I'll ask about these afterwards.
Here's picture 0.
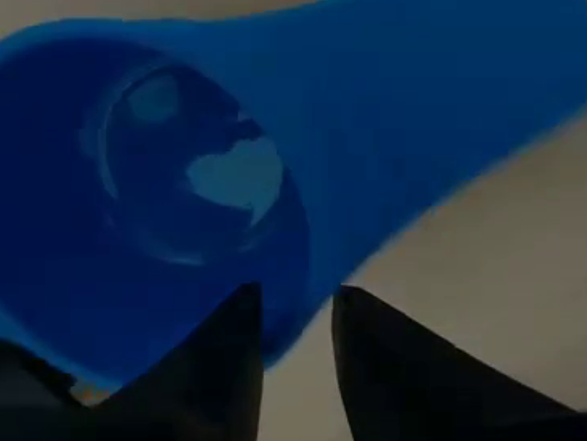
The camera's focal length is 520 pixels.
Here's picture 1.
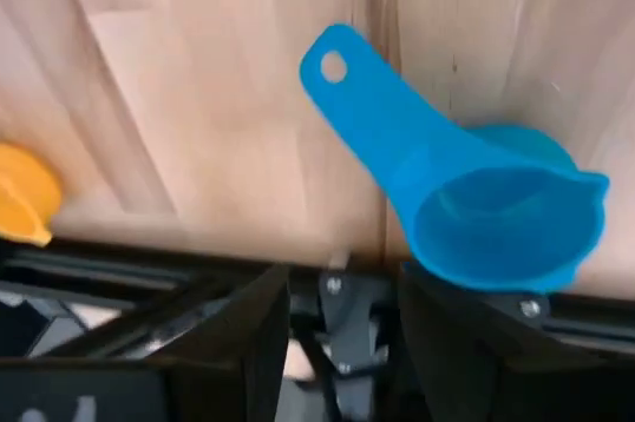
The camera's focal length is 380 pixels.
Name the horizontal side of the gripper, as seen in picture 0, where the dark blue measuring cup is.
left

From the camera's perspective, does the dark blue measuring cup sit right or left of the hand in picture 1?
right

